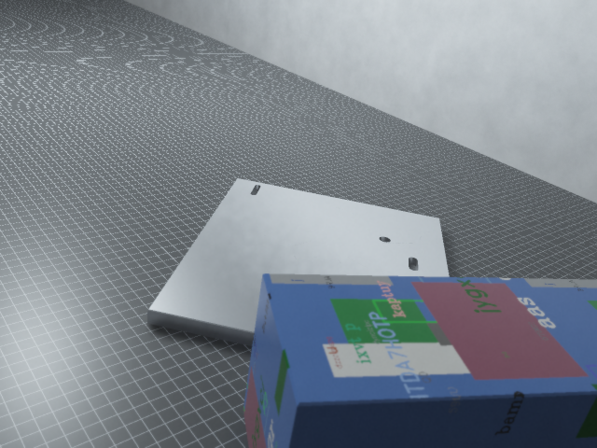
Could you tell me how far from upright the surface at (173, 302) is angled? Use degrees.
About 90 deg.
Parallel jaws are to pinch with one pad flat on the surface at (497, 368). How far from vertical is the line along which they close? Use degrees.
About 0 deg.
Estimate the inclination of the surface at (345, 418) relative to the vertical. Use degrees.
About 0 deg.
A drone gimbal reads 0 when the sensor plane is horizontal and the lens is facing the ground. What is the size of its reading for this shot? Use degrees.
About 63 deg.
